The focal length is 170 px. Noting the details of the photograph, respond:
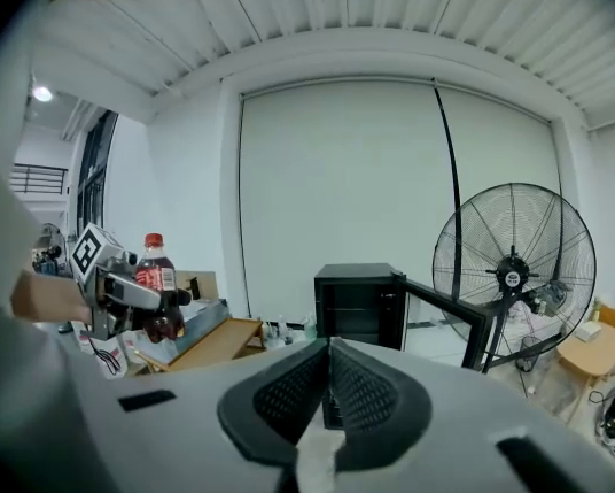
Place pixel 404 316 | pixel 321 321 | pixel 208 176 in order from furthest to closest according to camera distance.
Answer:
pixel 208 176
pixel 321 321
pixel 404 316

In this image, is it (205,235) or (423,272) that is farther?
(205,235)

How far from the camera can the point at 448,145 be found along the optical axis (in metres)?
1.05

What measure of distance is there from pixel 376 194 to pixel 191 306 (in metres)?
1.68

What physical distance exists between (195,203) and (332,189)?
112.6 centimetres

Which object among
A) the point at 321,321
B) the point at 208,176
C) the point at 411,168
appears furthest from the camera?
the point at 208,176

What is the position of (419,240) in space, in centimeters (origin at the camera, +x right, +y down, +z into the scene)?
(85.0, -5.3, 116.2)

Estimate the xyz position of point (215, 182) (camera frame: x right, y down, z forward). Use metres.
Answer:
(-0.735, -0.509, 1.279)

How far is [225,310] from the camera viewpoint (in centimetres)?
124.2

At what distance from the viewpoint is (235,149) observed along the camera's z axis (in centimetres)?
142.0

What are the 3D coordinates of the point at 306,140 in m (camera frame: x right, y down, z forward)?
(-0.020, -0.865, 1.314)

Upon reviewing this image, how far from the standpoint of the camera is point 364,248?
126.1 centimetres

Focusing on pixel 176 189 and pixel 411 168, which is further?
pixel 176 189

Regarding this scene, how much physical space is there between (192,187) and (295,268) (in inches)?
44.10

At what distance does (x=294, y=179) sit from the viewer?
1353mm

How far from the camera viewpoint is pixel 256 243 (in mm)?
1454

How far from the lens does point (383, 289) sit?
740 millimetres

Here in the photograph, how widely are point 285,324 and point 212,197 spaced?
1181 mm

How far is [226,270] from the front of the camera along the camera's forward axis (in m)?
1.32

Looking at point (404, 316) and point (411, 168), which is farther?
point (411, 168)

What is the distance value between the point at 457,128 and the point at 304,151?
1.35m

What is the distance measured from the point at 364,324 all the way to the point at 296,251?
74.7cm

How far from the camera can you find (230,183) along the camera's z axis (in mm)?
1379
